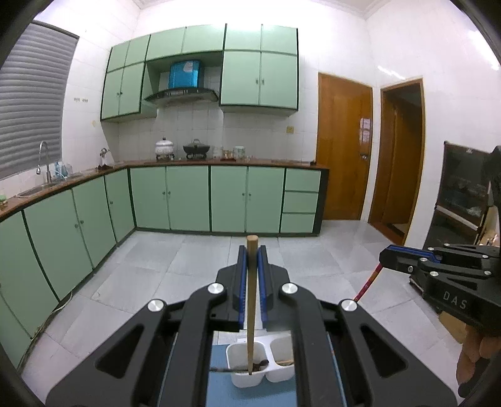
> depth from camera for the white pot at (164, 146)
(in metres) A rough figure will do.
1.9 meters
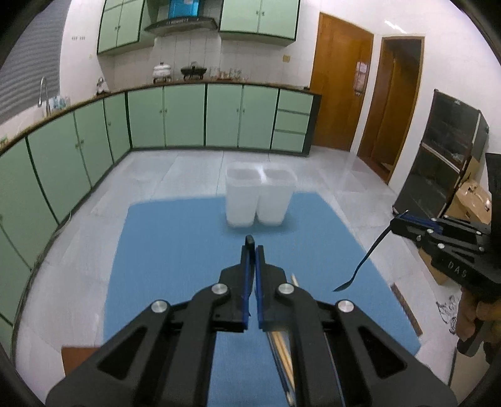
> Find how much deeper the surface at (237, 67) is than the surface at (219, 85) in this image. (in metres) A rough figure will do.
0.3 meters
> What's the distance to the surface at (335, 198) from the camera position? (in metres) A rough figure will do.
1.6 meters
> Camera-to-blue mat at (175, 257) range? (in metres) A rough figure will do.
0.4 meters
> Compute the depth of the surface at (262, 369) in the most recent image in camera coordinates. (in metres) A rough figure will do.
0.2 meters
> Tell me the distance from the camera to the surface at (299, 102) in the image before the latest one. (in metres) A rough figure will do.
2.1 meters
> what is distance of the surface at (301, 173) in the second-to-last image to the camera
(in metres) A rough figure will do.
1.9 meters
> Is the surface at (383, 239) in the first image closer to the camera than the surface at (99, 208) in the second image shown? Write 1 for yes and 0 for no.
0
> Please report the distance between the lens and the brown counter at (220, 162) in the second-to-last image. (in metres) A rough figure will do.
1.8 meters
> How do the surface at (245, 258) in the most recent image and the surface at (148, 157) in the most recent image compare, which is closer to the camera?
The surface at (245, 258) in the most recent image
